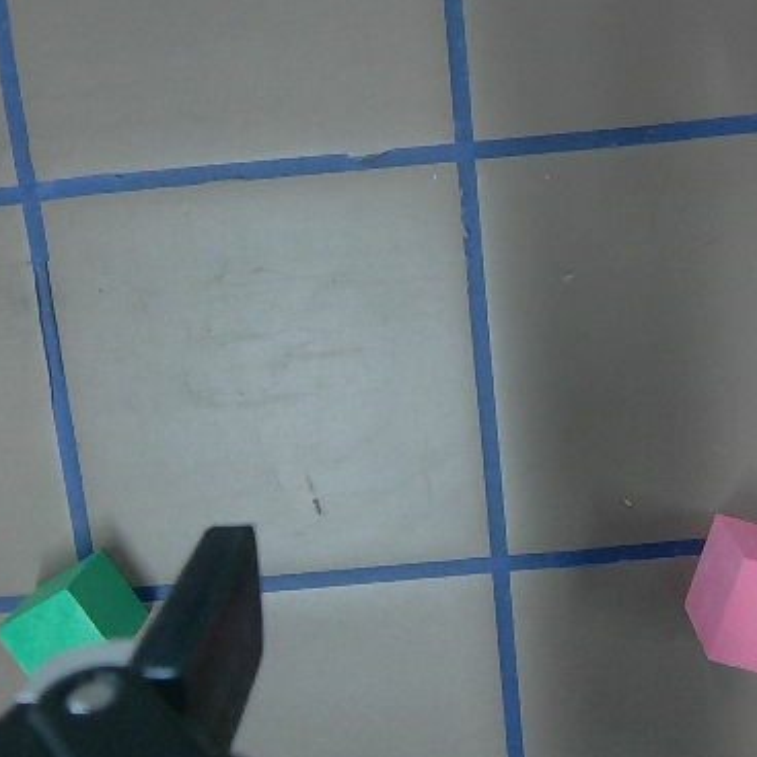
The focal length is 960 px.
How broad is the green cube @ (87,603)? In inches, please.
Just about 1.6 in.
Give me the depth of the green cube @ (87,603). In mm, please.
Roughly 519 mm from the viewpoint.
